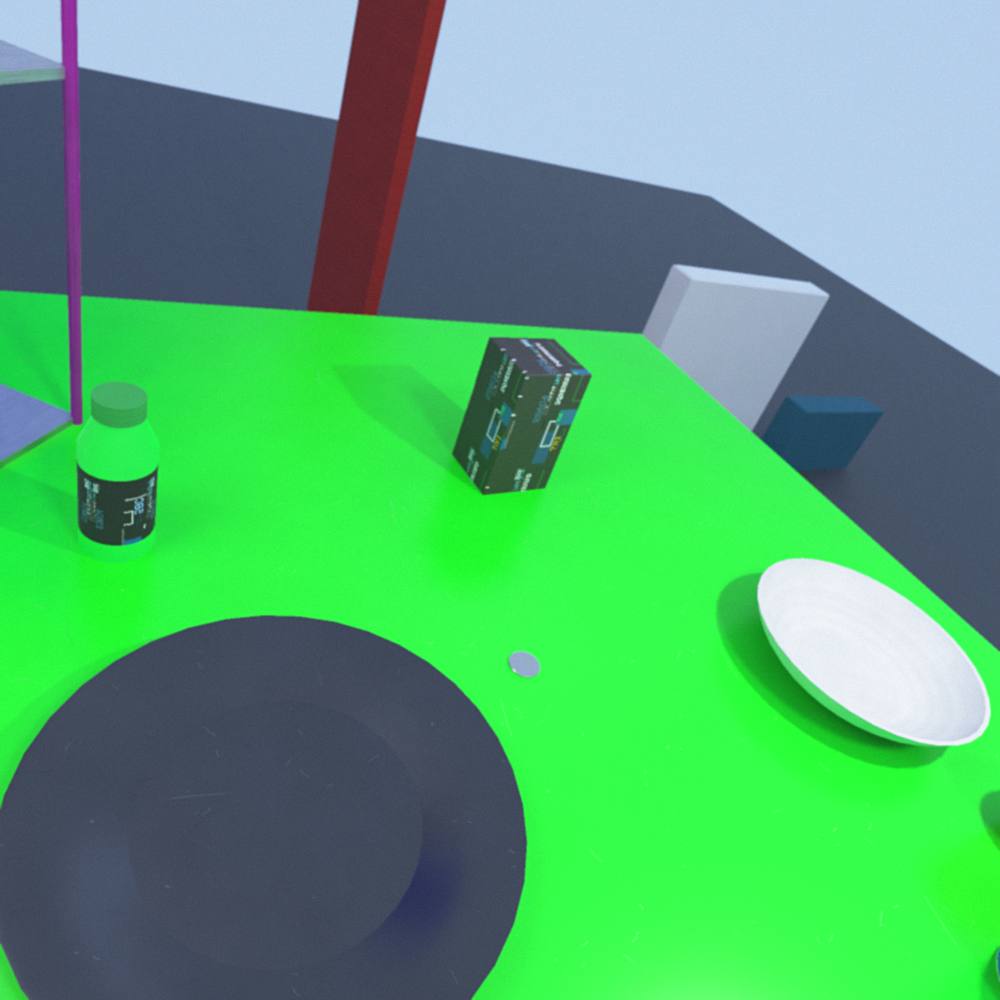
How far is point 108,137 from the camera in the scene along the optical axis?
3.105 m

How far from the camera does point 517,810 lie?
1.388ft

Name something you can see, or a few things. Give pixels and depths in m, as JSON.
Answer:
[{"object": "box", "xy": [519, 414], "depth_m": 0.638}, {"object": "bowl", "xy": [871, 654], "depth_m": 0.661}]

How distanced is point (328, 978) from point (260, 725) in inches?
5.44

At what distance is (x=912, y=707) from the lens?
2.029 feet

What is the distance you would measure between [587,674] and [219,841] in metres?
0.265

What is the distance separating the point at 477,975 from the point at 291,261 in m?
2.653

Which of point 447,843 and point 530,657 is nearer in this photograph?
point 447,843

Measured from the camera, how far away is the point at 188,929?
344mm

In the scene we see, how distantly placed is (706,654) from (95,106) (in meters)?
3.818

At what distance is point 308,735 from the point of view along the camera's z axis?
0.439 metres

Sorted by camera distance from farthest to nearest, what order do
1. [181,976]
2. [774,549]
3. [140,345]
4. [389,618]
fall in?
[774,549]
[140,345]
[389,618]
[181,976]

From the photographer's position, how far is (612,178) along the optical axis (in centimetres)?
542.5

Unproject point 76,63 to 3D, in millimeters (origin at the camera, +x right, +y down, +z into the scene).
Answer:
(-248, -256, 454)

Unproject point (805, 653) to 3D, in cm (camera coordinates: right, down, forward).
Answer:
(25.1, 12.6, 63.5)

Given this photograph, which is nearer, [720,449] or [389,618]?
[389,618]

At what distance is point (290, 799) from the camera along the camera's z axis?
406mm

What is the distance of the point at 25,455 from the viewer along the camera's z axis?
0.553 meters
